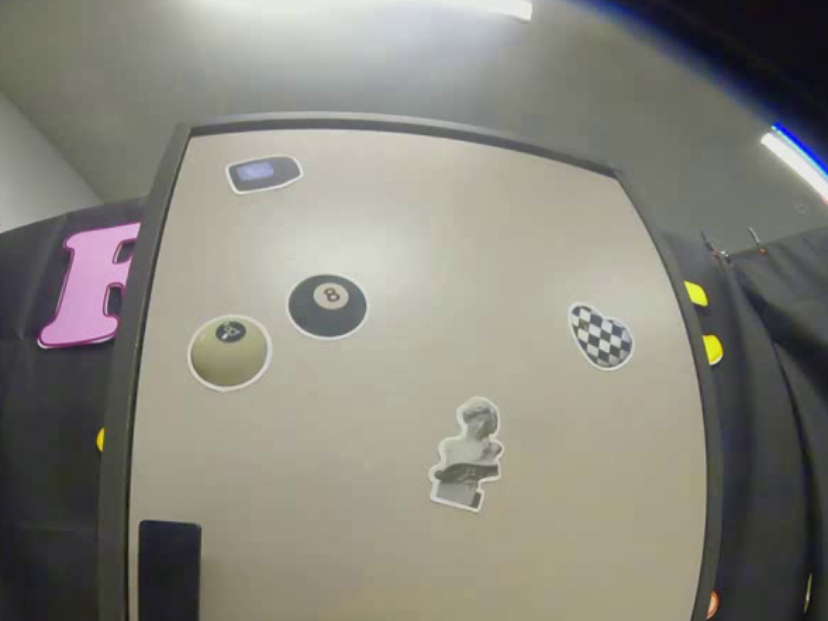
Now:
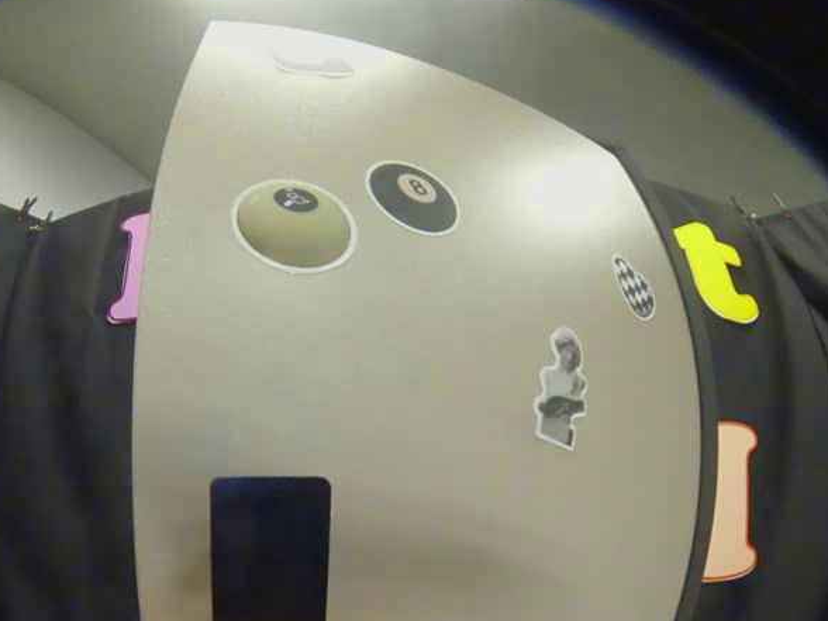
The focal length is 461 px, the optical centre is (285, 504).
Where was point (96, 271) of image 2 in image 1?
[32, 291]
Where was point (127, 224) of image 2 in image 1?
[71, 241]
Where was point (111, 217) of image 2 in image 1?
[56, 235]
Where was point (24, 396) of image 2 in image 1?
out of view
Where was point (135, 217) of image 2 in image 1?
[80, 237]
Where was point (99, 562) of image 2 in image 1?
[9, 599]
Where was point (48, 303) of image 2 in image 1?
out of view
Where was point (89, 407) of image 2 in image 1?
[5, 437]
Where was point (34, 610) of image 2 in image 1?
out of view
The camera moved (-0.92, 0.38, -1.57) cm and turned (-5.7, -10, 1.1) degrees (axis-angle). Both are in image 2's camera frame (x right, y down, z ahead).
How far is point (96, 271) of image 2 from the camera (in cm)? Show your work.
Same point in image 1: (32, 291)
Lens distortion: too large to triangulate
Depth ≈ 81.6 cm
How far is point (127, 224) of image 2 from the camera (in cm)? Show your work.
Same point in image 1: (71, 241)
Lens distortion: too large to triangulate
Depth ≈ 79.9 cm
